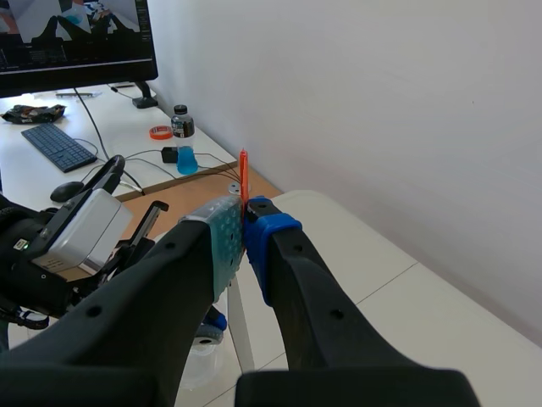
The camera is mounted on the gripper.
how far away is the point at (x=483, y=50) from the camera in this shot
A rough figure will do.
Depth: 51 centimetres.
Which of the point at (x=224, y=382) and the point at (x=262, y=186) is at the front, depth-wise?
The point at (x=224, y=382) is closer to the camera.
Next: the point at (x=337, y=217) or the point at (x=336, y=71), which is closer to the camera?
The point at (x=337, y=217) is closest.
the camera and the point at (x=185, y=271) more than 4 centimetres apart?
yes
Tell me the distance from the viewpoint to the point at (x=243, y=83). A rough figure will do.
That's 106 centimetres.
